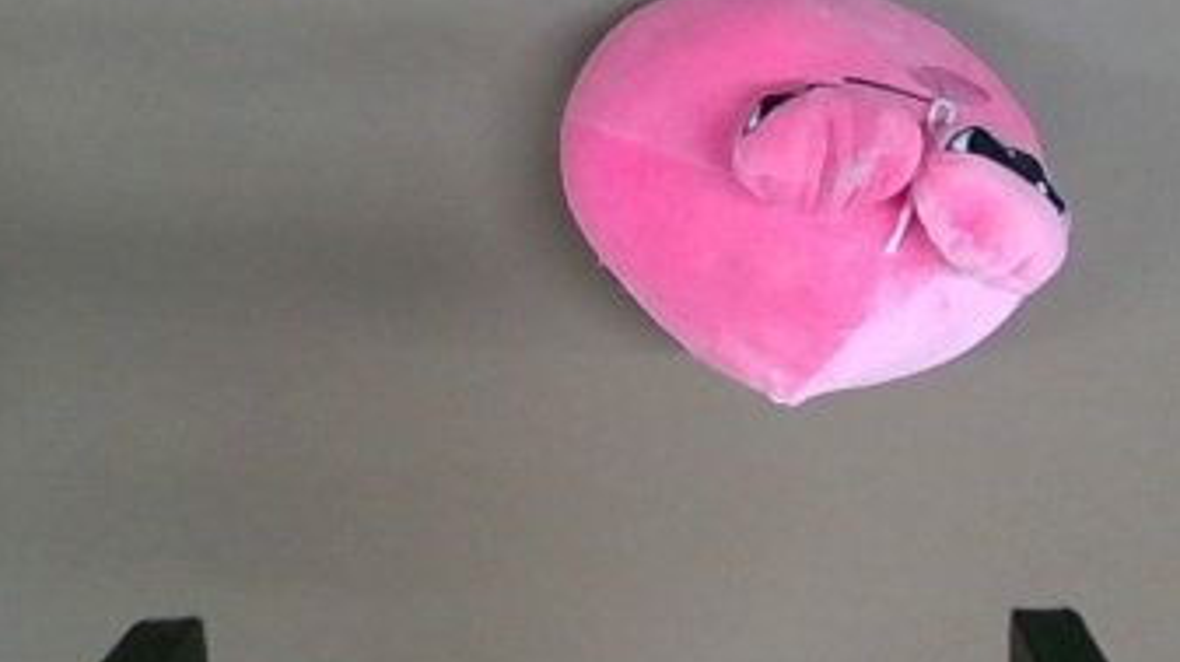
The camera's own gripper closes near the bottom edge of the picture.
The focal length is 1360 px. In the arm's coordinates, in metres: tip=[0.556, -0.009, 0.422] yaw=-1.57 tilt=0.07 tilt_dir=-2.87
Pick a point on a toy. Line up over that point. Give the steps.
Toy: pixel (807, 176)
Spot straight below the gripper: (644, 152)
Error right in the picture ≈ 0.049 m
Error up in the picture ≈ 0.006 m
Picture right, in the arm's axes = (cos(yaw), sin(yaw)) = (cos(-1.57), sin(-1.57)) = (0.001, -1.000)
Picture up, in the arm's axes = (-sin(yaw), cos(yaw)) = (1.000, 0.001)
Move = error right × picture right + error up × picture up = 0.049 × (0.001, -1.000) + 0.006 × (1.000, 0.001) = (0.006, -0.049) m
Goal = tip + move = (0.556, -0.009) + (0.006, -0.049) = (0.562, -0.058) m
Distance to move = √(0.006² + (-0.049)²) = 0.049 m
Lined up to begin with (within 0.02 m)? 0.049 ≥ 0.02, so no
